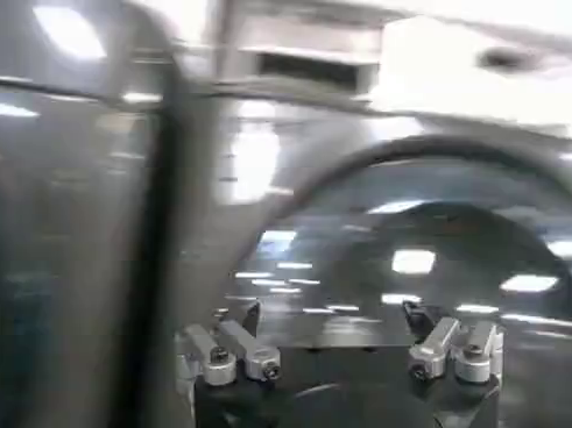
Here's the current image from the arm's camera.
Question: Say the depth of the spot at pixel (107,119). (in mm)
Answer: 419 mm

Question: Give an estimate of the distance between the spot at pixel (107,119) and the spot at pixel (195,165). (in mm)
Answer: 103 mm

Question: What's the range from the camera to the spot at pixel (409,137)? (in mm)
Answer: 391 mm

